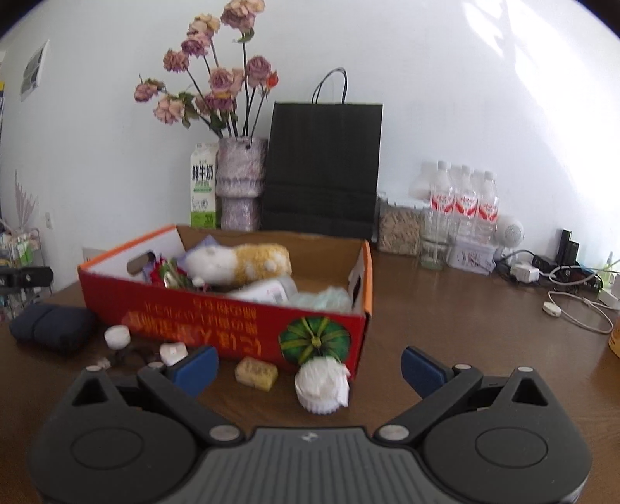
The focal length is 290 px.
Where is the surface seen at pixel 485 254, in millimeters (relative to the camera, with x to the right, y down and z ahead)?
(380, -55, 543)

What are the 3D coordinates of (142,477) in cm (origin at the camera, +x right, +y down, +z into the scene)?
(-3.1, 3.6, 3.7)

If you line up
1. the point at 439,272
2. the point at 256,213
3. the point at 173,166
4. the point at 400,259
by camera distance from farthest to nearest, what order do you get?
the point at 173,166 → the point at 256,213 → the point at 400,259 → the point at 439,272

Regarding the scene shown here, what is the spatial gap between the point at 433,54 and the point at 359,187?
17.32 inches

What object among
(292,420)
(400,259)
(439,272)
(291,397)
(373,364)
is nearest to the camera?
(292,420)

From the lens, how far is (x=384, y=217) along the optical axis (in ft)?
1.99

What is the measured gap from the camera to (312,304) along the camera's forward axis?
269 millimetres

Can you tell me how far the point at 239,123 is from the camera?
2.052ft

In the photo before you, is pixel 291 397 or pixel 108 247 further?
pixel 108 247

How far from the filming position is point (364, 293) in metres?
0.26

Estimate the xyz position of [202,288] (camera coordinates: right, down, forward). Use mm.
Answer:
(-139, 11, 353)

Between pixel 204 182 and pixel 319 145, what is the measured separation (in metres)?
0.32

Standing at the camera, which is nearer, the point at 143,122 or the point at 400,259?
the point at 400,259

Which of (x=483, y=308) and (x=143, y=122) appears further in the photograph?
(x=143, y=122)

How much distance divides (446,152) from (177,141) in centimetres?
78.4

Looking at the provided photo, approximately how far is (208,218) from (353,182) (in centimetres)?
39.3

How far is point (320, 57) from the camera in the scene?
0.59m

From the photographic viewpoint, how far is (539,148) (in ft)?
1.72

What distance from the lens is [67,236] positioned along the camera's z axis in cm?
106.2

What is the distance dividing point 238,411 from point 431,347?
219 millimetres

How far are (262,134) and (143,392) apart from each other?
76.8 cm

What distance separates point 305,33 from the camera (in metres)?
0.57

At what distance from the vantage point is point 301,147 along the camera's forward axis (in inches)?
23.60
